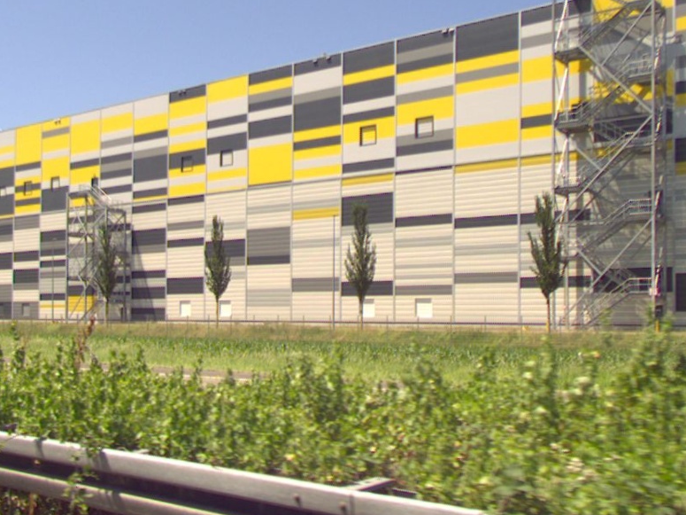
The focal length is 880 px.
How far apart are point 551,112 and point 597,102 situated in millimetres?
6584

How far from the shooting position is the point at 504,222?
82.8 m

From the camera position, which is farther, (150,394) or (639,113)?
(639,113)

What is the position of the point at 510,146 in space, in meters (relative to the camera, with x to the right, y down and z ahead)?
(14.70, -9.61, 82.96)

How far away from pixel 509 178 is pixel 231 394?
7845 centimetres

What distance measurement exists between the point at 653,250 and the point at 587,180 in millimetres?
7659

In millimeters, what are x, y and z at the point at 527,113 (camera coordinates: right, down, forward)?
(16096, -12298, 82379)

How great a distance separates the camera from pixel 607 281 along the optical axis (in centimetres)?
7732

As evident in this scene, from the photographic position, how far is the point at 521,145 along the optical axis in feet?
270

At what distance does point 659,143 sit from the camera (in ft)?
249

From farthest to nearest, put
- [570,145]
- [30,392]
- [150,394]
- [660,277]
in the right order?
[570,145] → [660,277] → [30,392] → [150,394]

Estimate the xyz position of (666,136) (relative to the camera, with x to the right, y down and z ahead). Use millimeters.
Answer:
(25510, -9369, 75617)

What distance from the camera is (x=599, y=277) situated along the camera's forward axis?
7385 centimetres

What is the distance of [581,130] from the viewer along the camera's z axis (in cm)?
7924

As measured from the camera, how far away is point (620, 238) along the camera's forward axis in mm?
77115

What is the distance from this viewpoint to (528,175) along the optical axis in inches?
3221

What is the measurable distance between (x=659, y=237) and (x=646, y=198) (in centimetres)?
335

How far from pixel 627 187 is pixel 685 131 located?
5.96m

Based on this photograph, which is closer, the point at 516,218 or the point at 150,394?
the point at 150,394

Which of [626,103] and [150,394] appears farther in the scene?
[626,103]

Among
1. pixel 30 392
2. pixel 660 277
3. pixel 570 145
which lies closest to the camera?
pixel 30 392

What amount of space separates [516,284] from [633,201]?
1187cm

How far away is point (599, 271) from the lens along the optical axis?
73939mm
